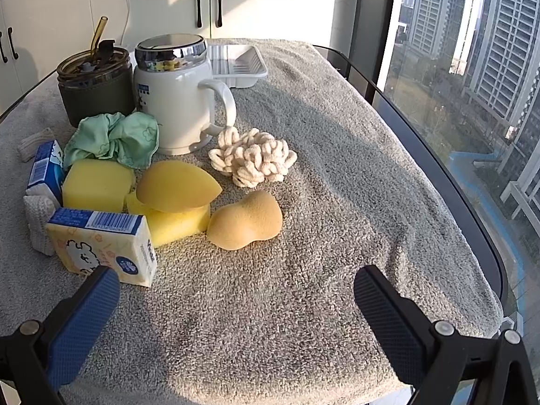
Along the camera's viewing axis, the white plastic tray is 544 millimeters out.
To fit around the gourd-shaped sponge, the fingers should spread 33 millimeters.
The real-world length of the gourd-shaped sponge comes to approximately 59 millimeters.
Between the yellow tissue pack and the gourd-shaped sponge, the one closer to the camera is the yellow tissue pack.
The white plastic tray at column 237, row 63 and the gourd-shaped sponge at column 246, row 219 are 433 millimeters apart.
